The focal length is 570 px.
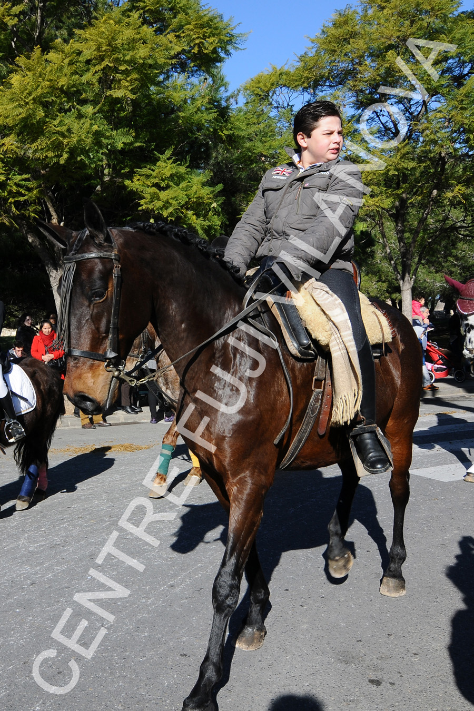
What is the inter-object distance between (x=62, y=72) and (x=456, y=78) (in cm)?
1081

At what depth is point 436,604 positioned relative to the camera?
3.89 m

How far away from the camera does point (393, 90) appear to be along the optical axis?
43.7ft

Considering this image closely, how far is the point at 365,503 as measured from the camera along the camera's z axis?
19.8ft

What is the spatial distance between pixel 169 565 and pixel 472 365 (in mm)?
9445

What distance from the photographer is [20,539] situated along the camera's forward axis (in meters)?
5.45

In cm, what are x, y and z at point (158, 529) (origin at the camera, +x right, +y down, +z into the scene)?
(-76, 167, 549)

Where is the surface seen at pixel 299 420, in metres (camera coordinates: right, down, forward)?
(0.38, 0.40, 3.47)

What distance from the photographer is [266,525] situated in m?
5.40

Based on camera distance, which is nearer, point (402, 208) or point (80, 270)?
point (80, 270)

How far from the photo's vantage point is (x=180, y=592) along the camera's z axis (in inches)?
163

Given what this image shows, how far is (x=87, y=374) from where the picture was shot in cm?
276

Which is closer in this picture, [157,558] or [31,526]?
[157,558]

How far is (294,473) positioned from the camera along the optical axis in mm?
7289

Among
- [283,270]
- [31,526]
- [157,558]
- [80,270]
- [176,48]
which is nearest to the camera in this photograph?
[80,270]

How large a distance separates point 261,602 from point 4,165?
10.1 meters

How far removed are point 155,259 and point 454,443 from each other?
7.25 metres

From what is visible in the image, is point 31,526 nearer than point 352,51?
Yes

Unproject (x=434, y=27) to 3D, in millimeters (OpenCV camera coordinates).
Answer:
(5316, -8813, 15297)

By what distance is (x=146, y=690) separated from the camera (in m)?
3.03

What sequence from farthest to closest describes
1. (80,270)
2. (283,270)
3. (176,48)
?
(176,48), (283,270), (80,270)

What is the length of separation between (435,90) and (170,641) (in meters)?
15.1

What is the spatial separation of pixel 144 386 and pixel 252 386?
1004 cm
